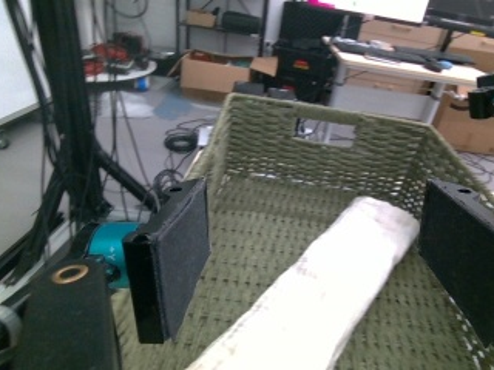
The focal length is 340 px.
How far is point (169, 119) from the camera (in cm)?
224.3
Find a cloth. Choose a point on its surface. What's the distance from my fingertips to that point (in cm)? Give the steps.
Where the fingertips would meet: at (311, 207), depth: about 11.4 cm
Cloth: at (290, 335), depth: about 24.6 cm
Ahead = object depth - fingertip depth = 24.6 - 11.4 = 13.2 cm
Right of the fingertips: about -0.4 cm
Down from the fingertips: about 10.3 cm
Total distance = sqrt(ahead^2 + right^2 + down^2) = sqrt(13.2^2 + (-0.4)^2 + 10.3^2) = 16.7 cm
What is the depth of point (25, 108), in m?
1.874
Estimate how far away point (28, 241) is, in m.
1.053
